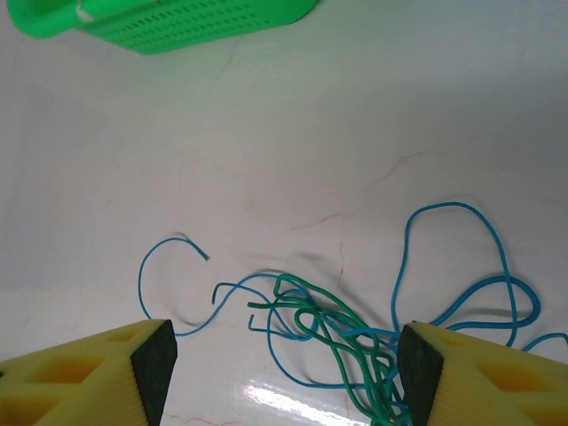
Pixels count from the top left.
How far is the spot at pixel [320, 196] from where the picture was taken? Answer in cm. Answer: It's roughly 22.5 cm from the lens.
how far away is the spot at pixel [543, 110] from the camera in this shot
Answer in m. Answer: Its depth is about 0.174 m.
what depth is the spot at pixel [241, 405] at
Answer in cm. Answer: Close to 23.0 cm.
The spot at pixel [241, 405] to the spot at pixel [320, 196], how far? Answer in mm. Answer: Roughly 148 mm in a straight line.
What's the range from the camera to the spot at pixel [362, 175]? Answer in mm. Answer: Approximately 214 mm.
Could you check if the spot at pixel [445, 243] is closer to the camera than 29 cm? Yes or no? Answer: Yes
